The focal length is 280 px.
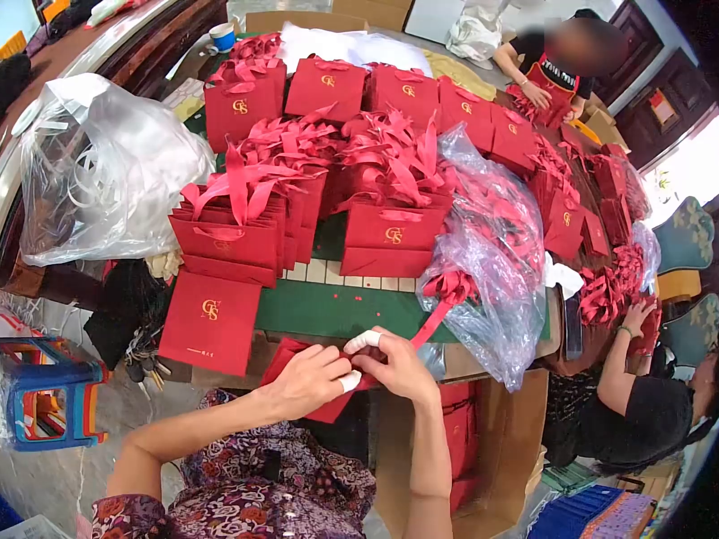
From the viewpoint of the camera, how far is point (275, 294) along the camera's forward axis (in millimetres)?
422

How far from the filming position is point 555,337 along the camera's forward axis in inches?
20.18

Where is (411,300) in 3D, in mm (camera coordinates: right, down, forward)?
(89, 52, 466)

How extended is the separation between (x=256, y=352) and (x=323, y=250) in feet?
0.65

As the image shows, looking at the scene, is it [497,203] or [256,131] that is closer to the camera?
[256,131]

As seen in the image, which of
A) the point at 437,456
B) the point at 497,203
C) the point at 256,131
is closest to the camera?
the point at 437,456

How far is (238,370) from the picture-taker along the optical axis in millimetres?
352

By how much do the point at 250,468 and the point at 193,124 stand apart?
0.71 m

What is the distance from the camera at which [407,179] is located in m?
0.35

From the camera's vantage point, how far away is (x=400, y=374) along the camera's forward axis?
33.6 centimetres

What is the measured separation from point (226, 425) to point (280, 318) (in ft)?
0.62

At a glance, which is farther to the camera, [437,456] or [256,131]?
[256,131]

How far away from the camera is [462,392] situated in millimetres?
755

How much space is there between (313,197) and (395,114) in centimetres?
23.6

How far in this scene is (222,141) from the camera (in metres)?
0.43

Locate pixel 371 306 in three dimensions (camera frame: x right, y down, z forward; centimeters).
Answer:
(1.9, 5.9, 44.8)

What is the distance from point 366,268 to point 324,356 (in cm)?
18.4

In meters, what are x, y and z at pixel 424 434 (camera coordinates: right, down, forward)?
(0.098, 0.232, 0.336)

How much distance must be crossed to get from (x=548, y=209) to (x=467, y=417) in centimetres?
62.6

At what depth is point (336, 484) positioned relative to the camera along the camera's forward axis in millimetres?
396

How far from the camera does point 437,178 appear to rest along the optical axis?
35.2cm

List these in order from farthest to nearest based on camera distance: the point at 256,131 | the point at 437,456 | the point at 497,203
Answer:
the point at 497,203
the point at 256,131
the point at 437,456
